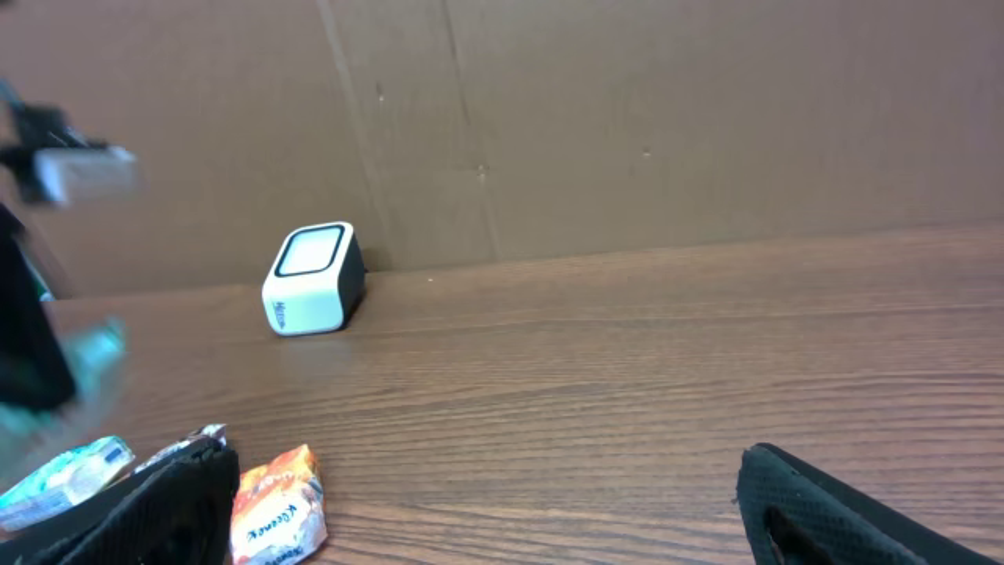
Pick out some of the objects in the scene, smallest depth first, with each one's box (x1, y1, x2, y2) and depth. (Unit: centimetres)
orange snack packet: [231, 444, 328, 565]; 29.6 cm
blue and white packet: [0, 436, 135, 530]; 36.7 cm

